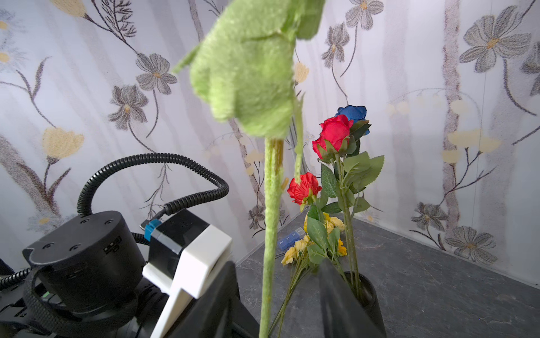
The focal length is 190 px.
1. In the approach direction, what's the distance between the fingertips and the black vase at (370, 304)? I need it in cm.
12.1
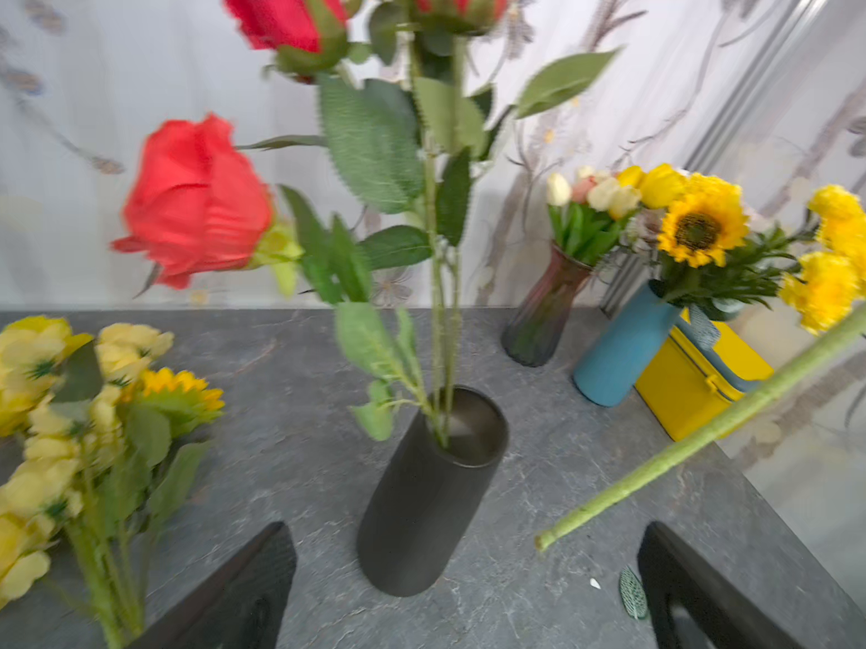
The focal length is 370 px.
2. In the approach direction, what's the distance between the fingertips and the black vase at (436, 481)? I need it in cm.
12.5
